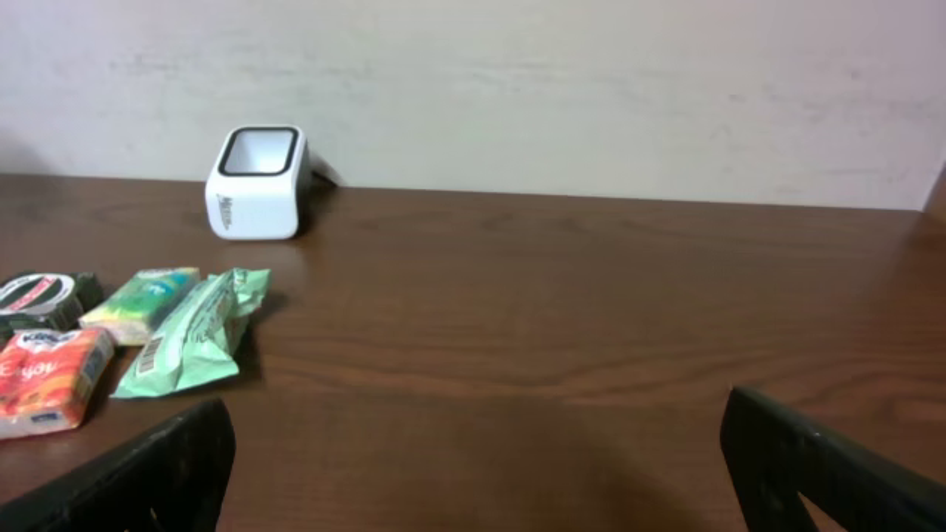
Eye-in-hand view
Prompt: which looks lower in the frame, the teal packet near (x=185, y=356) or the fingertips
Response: the fingertips

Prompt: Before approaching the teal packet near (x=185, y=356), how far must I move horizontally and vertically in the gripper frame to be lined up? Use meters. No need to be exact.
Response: left: 0.18 / down: 0.11

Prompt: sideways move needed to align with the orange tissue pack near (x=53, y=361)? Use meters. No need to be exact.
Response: left: 0.26

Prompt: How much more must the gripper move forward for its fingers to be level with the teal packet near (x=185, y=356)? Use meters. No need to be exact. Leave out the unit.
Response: 0.17

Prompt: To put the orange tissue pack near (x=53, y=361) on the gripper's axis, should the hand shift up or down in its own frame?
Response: down

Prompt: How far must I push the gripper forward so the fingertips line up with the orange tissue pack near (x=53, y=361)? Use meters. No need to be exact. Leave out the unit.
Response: 0.17

